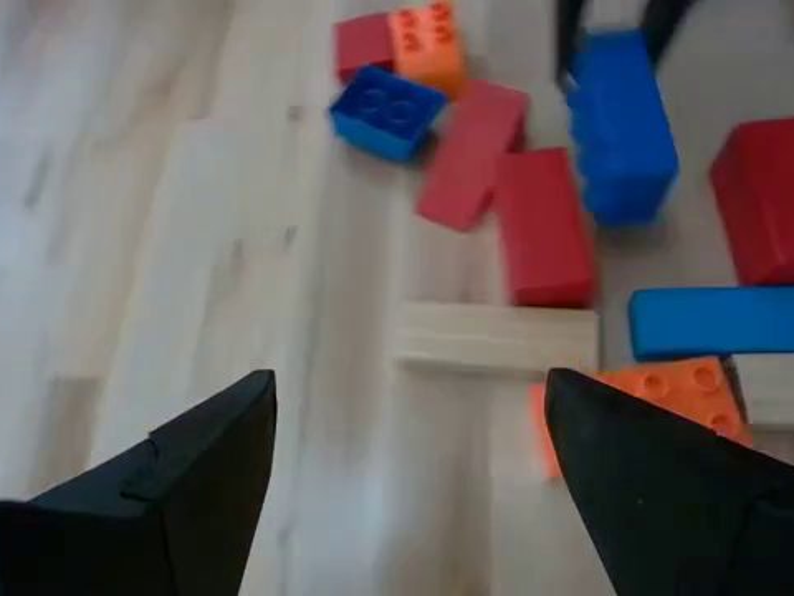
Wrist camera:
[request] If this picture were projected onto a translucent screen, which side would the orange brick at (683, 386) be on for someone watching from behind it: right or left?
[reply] left
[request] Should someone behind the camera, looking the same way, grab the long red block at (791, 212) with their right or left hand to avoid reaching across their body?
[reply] right
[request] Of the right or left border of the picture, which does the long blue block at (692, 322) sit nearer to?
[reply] right
